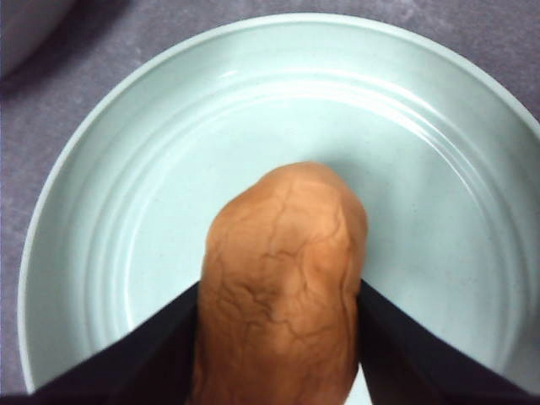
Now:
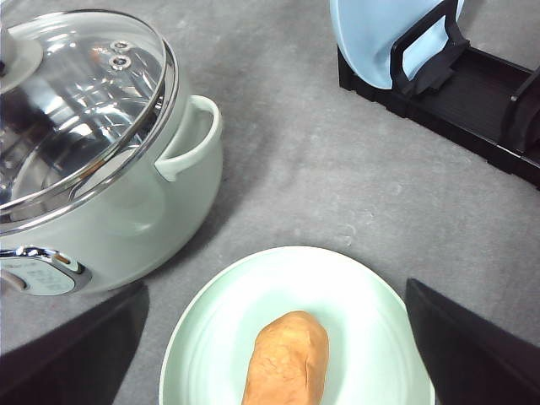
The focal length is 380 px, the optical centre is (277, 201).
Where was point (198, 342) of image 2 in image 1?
[100, 220]
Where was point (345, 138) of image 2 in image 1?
out of view
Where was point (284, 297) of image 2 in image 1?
[270, 132]
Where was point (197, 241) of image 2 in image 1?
[91, 22]
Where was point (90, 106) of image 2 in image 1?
out of view
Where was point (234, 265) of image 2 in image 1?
[157, 62]
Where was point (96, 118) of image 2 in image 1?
out of view
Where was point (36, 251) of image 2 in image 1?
out of view
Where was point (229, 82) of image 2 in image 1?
out of view
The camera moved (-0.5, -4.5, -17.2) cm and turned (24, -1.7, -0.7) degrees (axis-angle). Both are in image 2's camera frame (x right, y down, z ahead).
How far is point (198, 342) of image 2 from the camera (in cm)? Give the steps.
Match in image 1: (100, 220)
Lens distortion: small
Without the rotation = (100, 220) rotated by (-24, 1.7, 0.7) degrees = (93, 389)
Shift in x = 93 - 198 = -105 px
Pixels from centre = 93 - 277 = -184 px
Depth = (focal length * move right - pixels from centre * move ahead) / shift = (380 * (-0.5) - (-184) * (-17.2)) / (-105) = (-190 - 3164.8) / (-105) = -3354.8 / (-105) = 32.0 cm
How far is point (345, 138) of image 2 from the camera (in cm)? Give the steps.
Match in image 1: out of view, so can't triangulate
Depth by eye: about 41.8 cm
